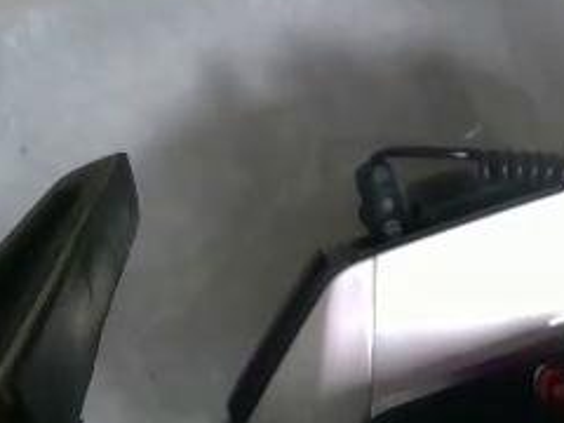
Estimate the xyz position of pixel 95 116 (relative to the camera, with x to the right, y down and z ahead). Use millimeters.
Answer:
(-150, -77, 642)

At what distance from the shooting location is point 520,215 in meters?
0.437

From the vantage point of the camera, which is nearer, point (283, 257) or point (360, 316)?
point (360, 316)

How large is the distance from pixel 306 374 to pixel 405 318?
0.222ft

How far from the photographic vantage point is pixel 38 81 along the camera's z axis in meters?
0.635

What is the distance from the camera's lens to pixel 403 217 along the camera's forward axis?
0.468 m

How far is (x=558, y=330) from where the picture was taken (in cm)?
45.5

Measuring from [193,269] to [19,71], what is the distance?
0.212m

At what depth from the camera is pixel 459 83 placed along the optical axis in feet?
2.164

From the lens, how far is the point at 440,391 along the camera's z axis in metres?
0.461

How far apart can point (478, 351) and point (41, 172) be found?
0.387m

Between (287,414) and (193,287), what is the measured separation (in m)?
0.233

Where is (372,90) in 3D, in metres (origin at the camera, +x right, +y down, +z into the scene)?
(0.079, -0.104, 0.656)

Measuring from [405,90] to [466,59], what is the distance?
61mm

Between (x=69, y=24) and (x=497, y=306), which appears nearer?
(x=497, y=306)

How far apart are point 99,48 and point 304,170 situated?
19.4cm

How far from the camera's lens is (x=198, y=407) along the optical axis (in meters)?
0.692

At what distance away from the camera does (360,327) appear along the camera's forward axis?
0.448 metres

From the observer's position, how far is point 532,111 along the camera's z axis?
0.666 meters

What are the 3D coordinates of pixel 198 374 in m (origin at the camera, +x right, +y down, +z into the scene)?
(-0.072, 0.145, 0.687)
